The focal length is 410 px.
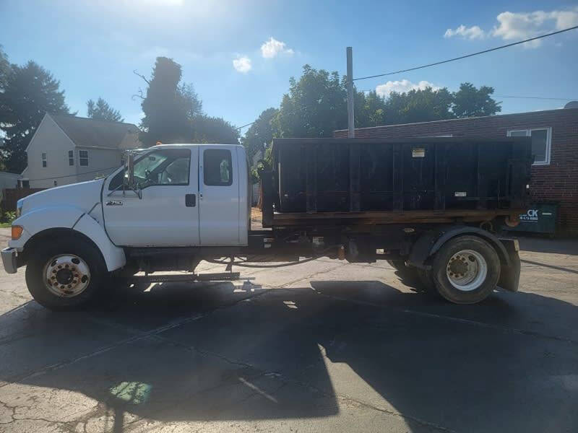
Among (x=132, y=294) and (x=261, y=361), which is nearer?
(x=261, y=361)

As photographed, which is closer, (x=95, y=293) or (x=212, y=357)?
(x=212, y=357)

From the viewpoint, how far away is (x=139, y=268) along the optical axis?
6594 mm

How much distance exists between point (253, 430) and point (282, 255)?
12.0ft

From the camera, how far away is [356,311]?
235 inches

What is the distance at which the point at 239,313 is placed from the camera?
5934mm

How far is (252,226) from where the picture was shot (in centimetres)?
707

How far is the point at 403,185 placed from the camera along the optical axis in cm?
620

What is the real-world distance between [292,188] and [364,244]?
5.03 ft

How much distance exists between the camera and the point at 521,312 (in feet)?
19.2

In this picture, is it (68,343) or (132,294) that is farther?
(132,294)

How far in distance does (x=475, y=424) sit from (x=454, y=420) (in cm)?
15

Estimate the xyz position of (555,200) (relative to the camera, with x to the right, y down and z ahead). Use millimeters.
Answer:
(9209, -561, 14008)

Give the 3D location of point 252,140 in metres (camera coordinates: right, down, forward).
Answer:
(-5.35, -11.18, 59.56)

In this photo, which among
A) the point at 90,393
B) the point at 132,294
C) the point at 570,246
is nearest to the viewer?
the point at 90,393

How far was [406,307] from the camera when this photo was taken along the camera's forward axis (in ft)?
20.2

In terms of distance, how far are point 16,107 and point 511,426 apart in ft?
216

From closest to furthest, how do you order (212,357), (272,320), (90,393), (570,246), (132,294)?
1. (90,393)
2. (212,357)
3. (272,320)
4. (132,294)
5. (570,246)

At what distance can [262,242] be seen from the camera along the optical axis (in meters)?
6.48

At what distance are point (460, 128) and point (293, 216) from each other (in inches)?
477

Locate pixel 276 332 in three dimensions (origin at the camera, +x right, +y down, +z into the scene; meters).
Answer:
(-0.16, 1.47, 5.14)

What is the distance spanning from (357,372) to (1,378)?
3.47 meters

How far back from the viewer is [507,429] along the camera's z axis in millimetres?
3023
